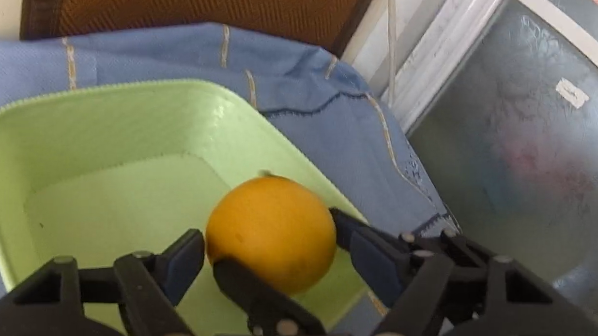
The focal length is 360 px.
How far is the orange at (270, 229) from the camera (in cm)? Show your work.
Actual size ≈ 5.3 cm
Opposite edges: (216, 206), (334, 256)
Apparent size = sqrt((334 - 216)^2 + (256 - 206)^2) = 128 px
Depth = focal length * actual size / apparent size = 360 * 5.3 / 128 = 14.9 cm
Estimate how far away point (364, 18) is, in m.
0.44
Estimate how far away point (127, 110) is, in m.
0.20
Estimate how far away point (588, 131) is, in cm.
28.6
